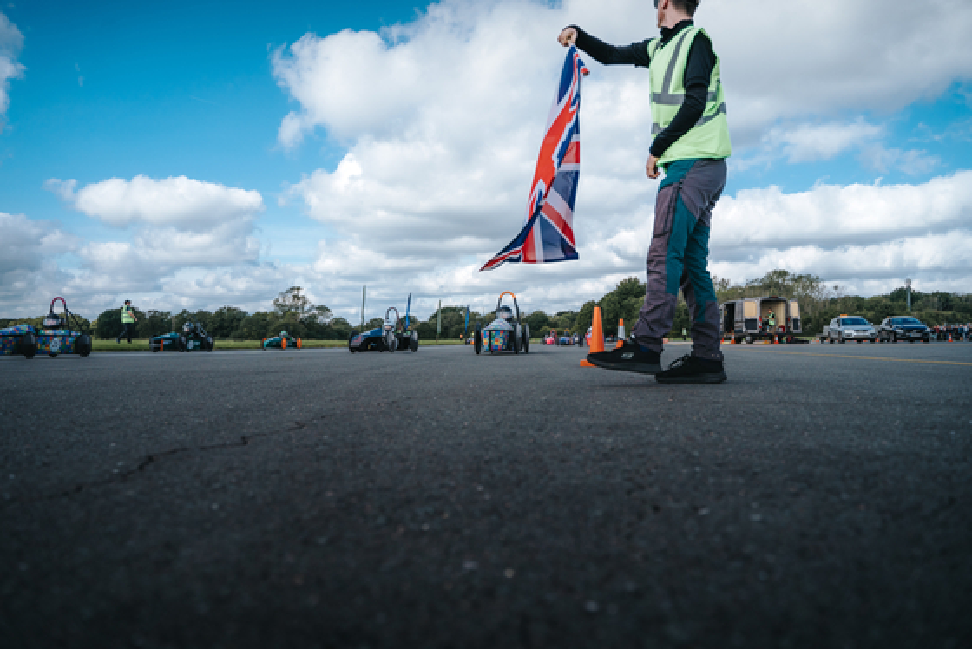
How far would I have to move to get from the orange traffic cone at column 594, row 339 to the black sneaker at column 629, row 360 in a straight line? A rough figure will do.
1.8 m.
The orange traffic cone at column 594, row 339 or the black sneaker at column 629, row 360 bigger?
The orange traffic cone.
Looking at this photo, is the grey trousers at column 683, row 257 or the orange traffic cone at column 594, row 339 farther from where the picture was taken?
The orange traffic cone.
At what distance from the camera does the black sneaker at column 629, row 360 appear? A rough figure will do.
2.9 m.
